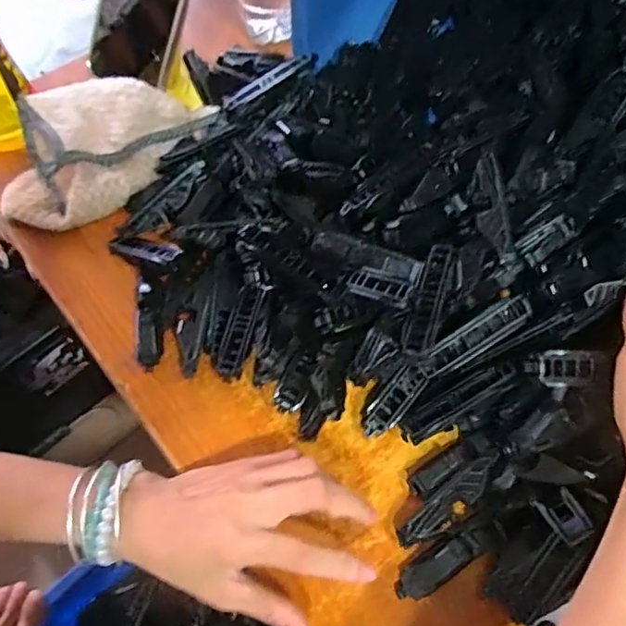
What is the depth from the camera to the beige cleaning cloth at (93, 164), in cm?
43.5
